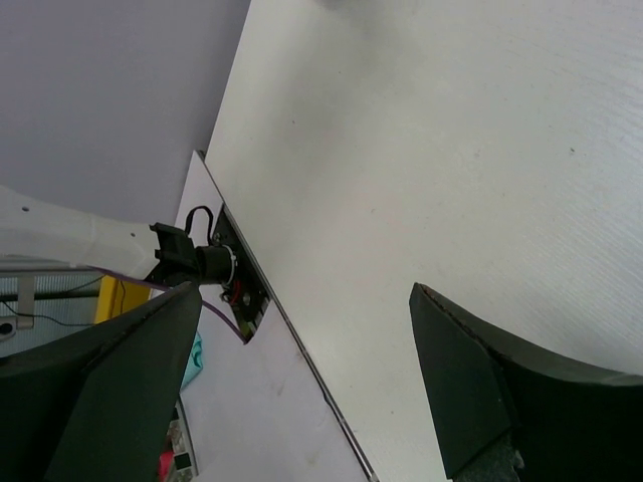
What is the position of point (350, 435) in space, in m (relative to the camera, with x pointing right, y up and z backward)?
(0.031, -0.205, -0.427)

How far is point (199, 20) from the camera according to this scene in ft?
2.18

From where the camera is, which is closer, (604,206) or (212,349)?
(604,206)

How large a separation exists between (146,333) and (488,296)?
0.27 metres

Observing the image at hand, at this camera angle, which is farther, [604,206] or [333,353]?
[333,353]

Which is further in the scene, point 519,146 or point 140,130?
point 140,130

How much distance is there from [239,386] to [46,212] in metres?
0.38

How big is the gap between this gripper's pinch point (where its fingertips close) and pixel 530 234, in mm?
205

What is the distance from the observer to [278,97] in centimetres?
56.6

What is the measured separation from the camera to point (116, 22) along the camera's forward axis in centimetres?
61.3

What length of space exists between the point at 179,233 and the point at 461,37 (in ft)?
1.45

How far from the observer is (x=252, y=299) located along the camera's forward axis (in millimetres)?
601

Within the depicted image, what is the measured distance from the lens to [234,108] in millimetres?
685

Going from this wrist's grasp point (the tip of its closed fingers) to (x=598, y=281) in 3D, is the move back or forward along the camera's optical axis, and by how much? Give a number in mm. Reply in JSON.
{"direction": "forward", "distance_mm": 97}

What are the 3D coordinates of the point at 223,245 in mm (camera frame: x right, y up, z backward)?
(-162, 3, -648)

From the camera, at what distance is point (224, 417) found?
27.26 inches

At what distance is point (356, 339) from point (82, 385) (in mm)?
366

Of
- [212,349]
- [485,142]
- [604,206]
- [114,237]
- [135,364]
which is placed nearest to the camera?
[135,364]

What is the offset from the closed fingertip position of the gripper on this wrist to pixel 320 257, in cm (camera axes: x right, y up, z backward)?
(0.5, 0.4, -32.7)

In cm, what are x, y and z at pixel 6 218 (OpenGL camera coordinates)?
(-32.6, 3.0, -40.2)

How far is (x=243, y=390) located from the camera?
630mm

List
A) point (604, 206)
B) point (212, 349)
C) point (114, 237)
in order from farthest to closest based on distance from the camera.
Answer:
point (212, 349)
point (114, 237)
point (604, 206)

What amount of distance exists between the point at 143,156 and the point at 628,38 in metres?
0.77

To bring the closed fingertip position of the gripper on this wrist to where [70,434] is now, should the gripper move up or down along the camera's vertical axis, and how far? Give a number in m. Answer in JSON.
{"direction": "down", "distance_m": 0.018}

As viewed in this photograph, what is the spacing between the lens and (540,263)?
274 millimetres

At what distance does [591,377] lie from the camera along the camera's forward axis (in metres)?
0.06

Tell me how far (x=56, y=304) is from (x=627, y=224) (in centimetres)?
450.9
